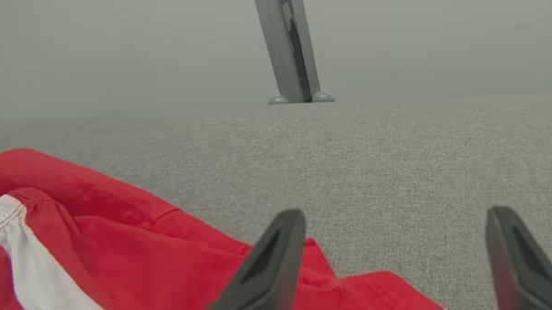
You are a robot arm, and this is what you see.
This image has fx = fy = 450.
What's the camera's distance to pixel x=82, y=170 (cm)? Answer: The camera is 33.7 centimetres from pixel x=82, y=170.
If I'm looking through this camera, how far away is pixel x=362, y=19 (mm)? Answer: Looks like 699 millimetres.
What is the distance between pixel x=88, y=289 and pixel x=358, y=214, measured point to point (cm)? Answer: ~15.5 centimetres
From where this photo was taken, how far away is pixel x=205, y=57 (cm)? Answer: Pixel x=205, y=57 sits about 81.3 centimetres away.
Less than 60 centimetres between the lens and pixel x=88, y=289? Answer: Yes
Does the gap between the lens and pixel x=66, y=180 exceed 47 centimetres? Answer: No
